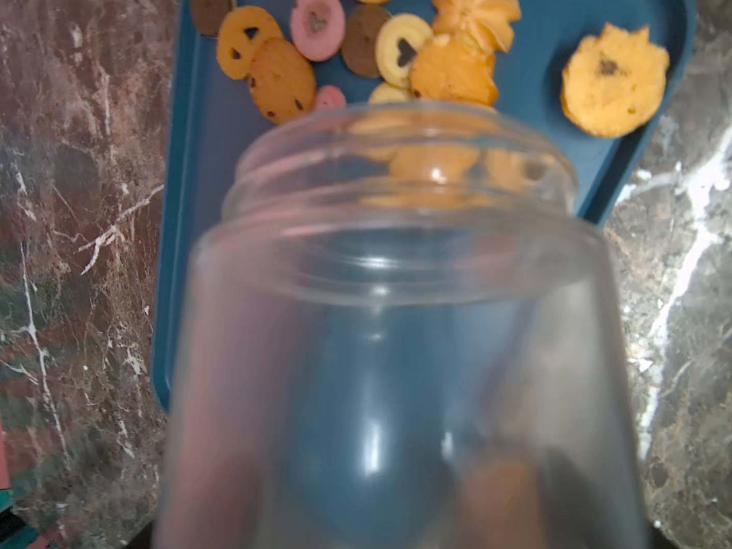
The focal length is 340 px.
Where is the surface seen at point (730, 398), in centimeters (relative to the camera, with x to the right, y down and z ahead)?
(18.5, 5.9, 15.9)

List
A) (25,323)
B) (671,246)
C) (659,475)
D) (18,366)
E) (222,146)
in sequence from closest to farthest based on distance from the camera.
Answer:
(671,246) → (659,475) → (222,146) → (25,323) → (18,366)

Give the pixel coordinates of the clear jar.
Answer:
(402,345)

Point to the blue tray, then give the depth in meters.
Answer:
(194, 212), 0.274 meters

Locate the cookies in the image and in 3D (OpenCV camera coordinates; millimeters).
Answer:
[280,79], at (-47, -102, 199)

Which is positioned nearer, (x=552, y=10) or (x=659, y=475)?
(x=552, y=10)

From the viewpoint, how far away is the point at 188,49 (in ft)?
0.773

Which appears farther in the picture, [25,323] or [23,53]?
[25,323]

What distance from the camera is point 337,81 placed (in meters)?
0.199

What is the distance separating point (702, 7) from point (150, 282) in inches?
15.54

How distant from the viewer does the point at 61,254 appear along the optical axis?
0.365m

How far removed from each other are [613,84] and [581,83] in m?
0.013

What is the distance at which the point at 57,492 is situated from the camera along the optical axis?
508 mm

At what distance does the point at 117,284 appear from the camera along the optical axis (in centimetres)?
34.0

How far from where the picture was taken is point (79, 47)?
28.7 centimetres

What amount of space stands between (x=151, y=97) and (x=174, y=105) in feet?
0.132

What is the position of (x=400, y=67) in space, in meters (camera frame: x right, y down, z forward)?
(0.019, -0.098, 0.173)

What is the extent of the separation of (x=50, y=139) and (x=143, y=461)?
12.27 inches

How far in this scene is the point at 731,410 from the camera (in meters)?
0.160

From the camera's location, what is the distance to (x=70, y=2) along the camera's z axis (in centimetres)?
27.9
